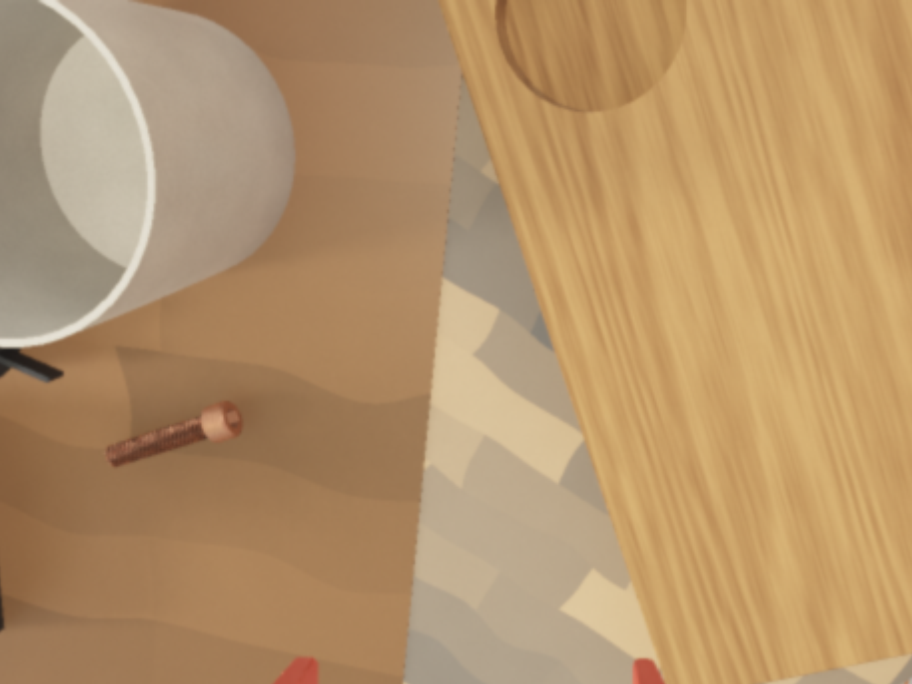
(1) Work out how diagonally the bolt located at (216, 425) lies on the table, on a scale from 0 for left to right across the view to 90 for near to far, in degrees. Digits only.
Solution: 21
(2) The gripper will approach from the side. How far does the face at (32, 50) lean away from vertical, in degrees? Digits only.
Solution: 3
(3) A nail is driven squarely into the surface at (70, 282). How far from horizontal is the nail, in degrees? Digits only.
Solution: 3
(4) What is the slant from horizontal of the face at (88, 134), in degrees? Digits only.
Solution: 0
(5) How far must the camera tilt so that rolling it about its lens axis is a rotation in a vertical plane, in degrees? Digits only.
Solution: 69
